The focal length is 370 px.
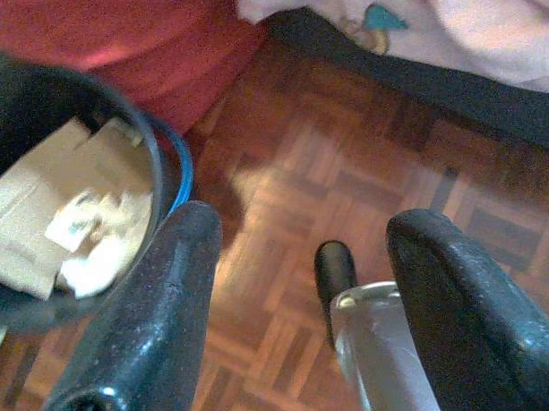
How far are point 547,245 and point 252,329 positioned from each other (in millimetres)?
541

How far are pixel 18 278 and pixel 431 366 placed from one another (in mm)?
537

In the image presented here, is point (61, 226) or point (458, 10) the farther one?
point (61, 226)

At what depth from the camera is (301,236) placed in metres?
0.650

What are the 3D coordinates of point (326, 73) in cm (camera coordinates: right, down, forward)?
(9.5, -24.2, 66.0)

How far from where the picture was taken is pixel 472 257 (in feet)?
0.225

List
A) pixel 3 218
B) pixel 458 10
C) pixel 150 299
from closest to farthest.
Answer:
pixel 150 299 → pixel 458 10 → pixel 3 218

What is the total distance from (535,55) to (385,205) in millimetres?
347

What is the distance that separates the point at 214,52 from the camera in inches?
21.41

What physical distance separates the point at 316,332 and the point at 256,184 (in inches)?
11.24

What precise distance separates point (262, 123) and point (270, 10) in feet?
0.772

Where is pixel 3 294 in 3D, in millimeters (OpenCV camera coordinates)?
(-340, 111, 451)

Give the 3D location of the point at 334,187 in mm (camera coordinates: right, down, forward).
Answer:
(107, -32, 650)

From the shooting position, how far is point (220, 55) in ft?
1.853

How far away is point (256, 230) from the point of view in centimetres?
65.6

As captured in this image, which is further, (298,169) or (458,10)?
(298,169)

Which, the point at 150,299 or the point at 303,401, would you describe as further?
the point at 303,401

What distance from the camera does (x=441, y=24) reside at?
1.140 ft

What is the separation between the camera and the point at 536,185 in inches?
24.73

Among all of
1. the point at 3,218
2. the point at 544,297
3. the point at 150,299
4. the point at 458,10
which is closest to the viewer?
the point at 150,299

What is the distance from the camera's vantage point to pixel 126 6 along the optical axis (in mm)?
384

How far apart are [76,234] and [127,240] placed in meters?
0.116

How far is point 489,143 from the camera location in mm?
636
